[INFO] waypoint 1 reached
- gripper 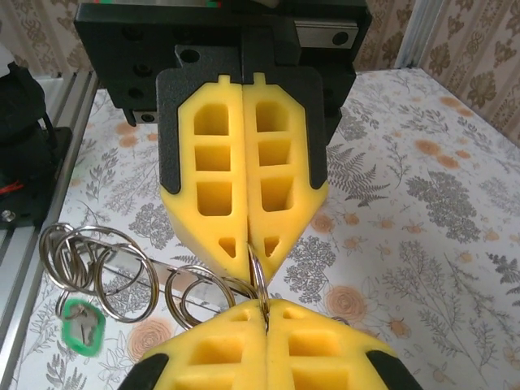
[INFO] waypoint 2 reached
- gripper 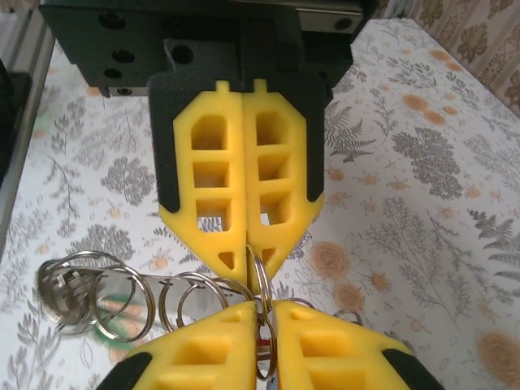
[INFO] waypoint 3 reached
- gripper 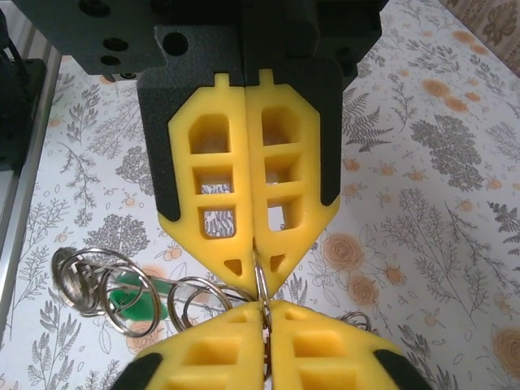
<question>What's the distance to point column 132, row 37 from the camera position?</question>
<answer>8.7 centimetres</answer>
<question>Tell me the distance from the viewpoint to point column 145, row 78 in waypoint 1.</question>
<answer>12.2 centimetres</answer>
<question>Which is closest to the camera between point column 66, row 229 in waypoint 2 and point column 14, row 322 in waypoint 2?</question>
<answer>point column 14, row 322 in waypoint 2</answer>
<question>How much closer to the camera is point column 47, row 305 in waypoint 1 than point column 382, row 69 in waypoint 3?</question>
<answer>18.6 centimetres</answer>
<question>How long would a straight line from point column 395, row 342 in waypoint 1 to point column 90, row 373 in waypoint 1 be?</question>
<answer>27.9 centimetres</answer>
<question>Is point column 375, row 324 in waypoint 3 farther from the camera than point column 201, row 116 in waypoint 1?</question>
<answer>yes</answer>
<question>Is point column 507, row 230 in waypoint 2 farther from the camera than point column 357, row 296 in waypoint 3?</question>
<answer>yes</answer>
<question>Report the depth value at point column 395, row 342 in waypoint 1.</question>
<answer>30.1 centimetres</answer>
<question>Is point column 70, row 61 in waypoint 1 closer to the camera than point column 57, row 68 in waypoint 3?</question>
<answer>no</answer>
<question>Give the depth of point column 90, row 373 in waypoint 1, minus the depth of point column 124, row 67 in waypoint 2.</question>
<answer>16.8 centimetres</answer>
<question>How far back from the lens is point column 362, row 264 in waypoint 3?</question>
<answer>31.5 centimetres</answer>
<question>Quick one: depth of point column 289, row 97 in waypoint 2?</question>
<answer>9.5 centimetres</answer>
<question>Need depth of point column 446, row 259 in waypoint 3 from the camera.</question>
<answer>32.3 centimetres</answer>
